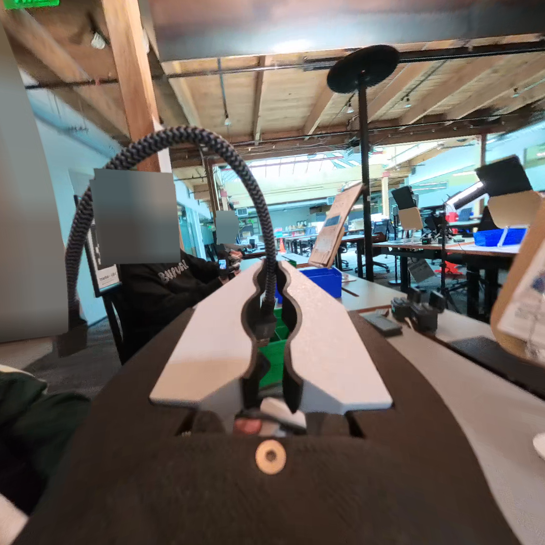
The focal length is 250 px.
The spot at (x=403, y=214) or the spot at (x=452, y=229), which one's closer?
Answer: the spot at (x=403, y=214)
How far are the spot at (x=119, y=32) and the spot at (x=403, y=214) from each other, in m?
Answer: about 2.79m
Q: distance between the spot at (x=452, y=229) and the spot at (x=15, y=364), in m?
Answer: about 6.81m
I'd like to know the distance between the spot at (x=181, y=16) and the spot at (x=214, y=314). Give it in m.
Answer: about 2.69m
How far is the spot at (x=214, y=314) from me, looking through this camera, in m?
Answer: about 0.09m
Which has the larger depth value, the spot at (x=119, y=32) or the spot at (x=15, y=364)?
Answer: the spot at (x=15, y=364)
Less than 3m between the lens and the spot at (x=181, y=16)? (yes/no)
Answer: yes
